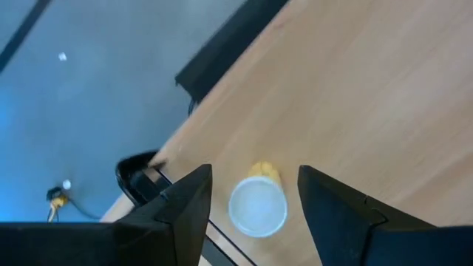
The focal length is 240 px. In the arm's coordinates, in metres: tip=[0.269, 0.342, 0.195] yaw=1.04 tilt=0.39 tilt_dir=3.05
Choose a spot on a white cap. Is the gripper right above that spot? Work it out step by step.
White cap: at (258, 205)
Where the gripper would land: (260, 176)
Gap right in the picture ≈ -0.001 m
Gap up in the picture ≈ -0.014 m
Picture right, in the arm's axes = (cos(yaw), sin(yaw)) = (cos(1.04), sin(1.04)) = (0.506, 0.862)
Picture up, in the arm's axes = (-sin(yaw), cos(yaw)) = (-0.862, 0.506)
Move = gap right * picture right + gap up * picture up = -0.001 * (0.506, 0.862) + (-0.014) * (-0.862, 0.506) = (0.012, -0.008) m
Target = tip + move = (0.269, 0.342) + (0.012, -0.008) = (0.281, 0.334) m
Length of the move = sqrt(0.012^2 + (-0.008)^2) = 0.014 m
Lined up (within 0.02 m)? 0.014 < 0.02, so yes
